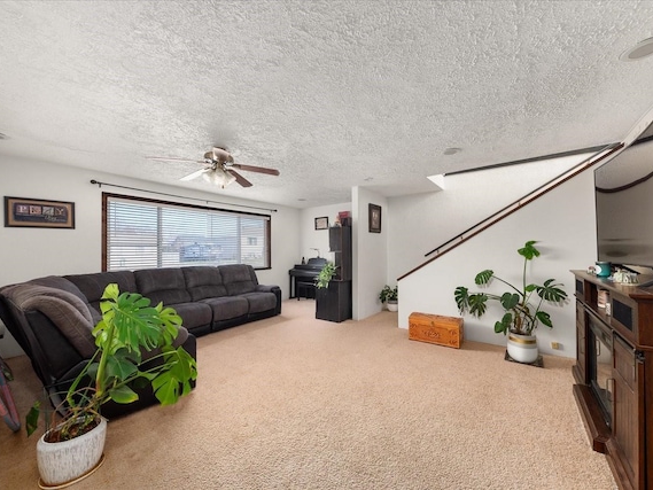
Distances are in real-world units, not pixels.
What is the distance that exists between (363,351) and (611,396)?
2.09 meters

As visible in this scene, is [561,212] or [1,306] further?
[561,212]

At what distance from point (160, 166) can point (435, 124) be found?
3.44 m

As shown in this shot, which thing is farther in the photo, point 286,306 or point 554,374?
point 286,306

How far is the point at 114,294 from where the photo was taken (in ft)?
5.39

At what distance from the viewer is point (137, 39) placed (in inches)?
56.4

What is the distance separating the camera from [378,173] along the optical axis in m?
3.90

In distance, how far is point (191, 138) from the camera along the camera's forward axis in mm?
2685

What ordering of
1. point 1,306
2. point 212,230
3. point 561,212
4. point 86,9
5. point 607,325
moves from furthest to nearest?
point 212,230 > point 561,212 > point 1,306 > point 607,325 > point 86,9

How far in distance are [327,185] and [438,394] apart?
3432 mm

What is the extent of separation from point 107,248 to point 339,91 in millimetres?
4122

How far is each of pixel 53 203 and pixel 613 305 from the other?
218 inches

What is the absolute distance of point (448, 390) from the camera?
225cm

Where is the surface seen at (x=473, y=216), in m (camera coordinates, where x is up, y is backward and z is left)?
(0.54, -4.82, -2.73)

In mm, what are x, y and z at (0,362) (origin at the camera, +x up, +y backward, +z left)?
(-1050, -2516, 2921)

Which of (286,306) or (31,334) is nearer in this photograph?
(31,334)

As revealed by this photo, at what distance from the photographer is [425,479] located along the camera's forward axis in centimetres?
140

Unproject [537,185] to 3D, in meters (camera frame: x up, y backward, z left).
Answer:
(1.00, -4.30, -3.53)

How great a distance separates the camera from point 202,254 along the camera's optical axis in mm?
5356

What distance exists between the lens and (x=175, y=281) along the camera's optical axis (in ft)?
14.1

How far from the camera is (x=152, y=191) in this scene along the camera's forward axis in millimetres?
4464

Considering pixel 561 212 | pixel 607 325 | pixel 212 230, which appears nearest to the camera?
pixel 607 325

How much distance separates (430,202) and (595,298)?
3.62 meters
